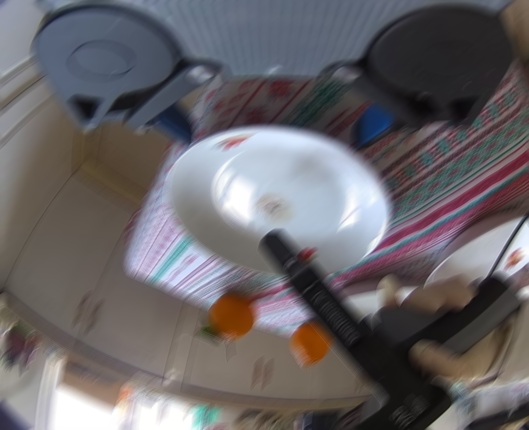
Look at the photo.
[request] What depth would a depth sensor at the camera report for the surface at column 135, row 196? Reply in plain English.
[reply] The picture puts the surface at column 135, row 196 at a depth of 106.7 cm.
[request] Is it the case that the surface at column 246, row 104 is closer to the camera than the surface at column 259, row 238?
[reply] yes
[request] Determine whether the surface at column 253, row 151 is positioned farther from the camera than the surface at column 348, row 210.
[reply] no
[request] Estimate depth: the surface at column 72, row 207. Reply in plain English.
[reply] Seen from the camera, the surface at column 72, row 207 lies at a depth of 82.7 cm.
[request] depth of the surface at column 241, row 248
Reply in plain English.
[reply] In this image, the depth of the surface at column 241, row 248 is roughly 25.2 cm.
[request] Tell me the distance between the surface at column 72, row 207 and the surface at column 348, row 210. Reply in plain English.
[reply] The Euclidean distance from the surface at column 72, row 207 to the surface at column 348, row 210 measures 114.0 cm.
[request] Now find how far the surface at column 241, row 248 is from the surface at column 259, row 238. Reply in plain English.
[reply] The Euclidean distance from the surface at column 259, row 238 to the surface at column 241, row 248 measures 2.1 cm.
